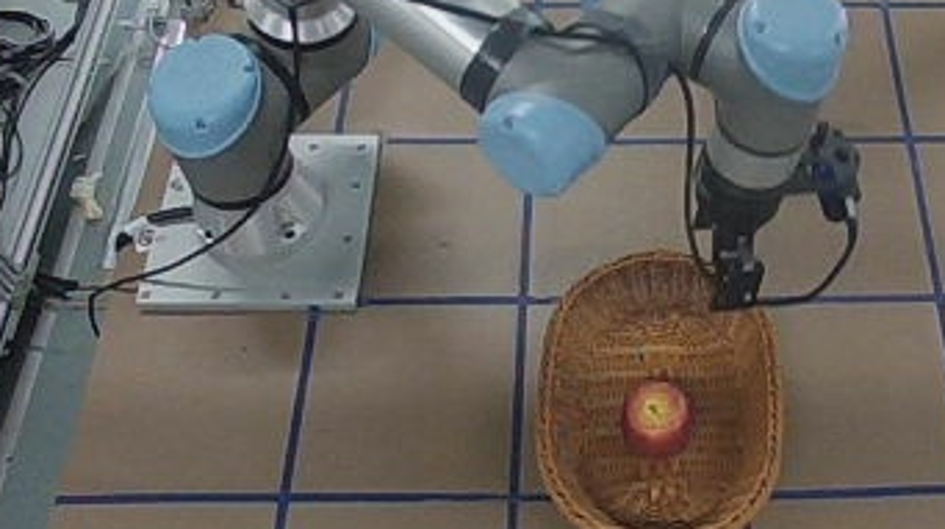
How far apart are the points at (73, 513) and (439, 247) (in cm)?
48.3
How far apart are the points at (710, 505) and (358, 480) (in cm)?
36.9
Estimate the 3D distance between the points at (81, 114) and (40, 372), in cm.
58.0
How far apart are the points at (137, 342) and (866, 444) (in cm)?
81.8
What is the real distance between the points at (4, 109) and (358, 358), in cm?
153.2
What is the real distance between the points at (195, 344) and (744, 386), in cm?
61.7
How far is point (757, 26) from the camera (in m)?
0.720
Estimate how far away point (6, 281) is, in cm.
195.3
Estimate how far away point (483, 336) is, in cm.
115.8
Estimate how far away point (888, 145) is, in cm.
129.9
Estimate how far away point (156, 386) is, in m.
1.128
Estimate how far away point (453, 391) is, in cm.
112.6
